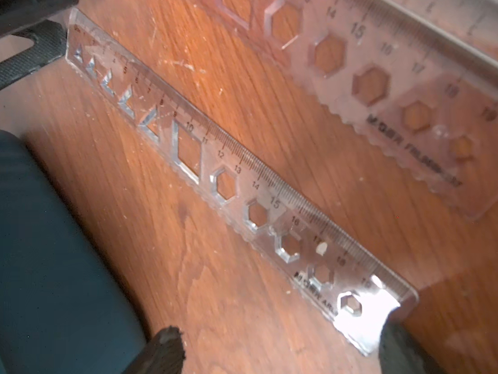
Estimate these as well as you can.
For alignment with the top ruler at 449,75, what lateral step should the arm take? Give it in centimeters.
4.0cm to the right
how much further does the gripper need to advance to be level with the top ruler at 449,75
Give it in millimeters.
approx. 16mm
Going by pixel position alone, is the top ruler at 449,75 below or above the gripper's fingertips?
above
